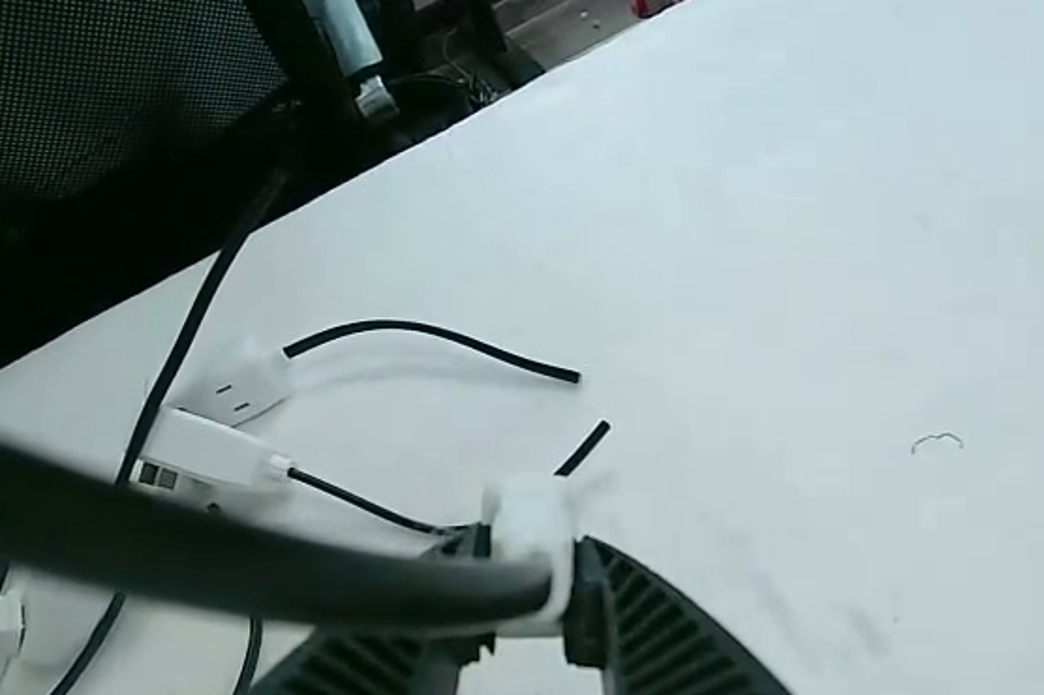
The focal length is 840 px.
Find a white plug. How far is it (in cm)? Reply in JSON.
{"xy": [243, 382], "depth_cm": 33.4}
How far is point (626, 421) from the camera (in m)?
0.293
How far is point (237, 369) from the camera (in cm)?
33.0
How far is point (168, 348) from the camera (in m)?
0.394
